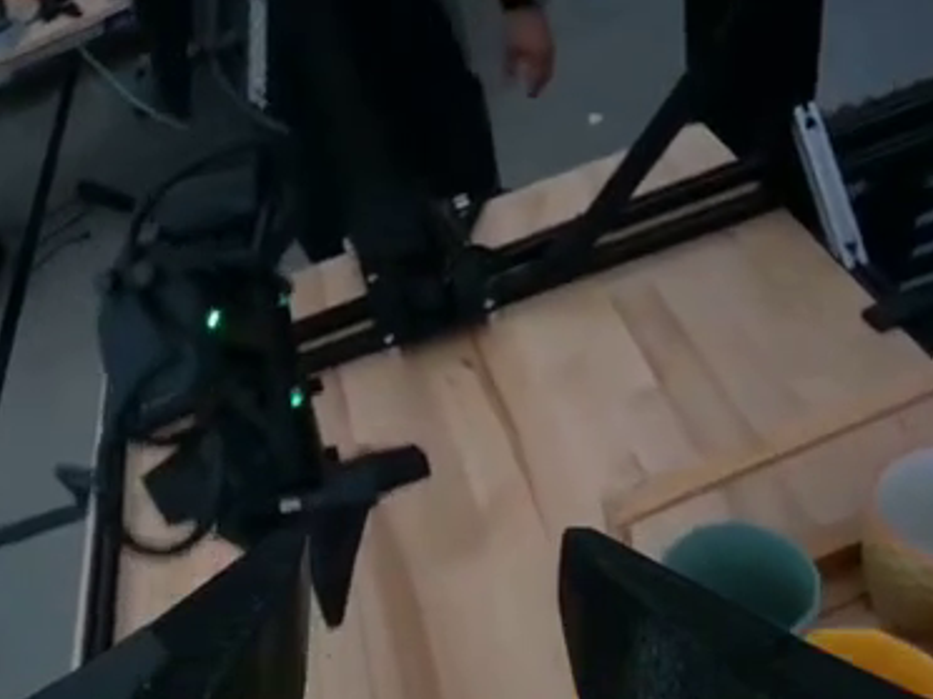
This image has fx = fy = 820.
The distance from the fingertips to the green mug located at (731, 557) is 448 mm.
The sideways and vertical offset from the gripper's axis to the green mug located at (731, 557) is 208 mm to the right and 189 mm down.
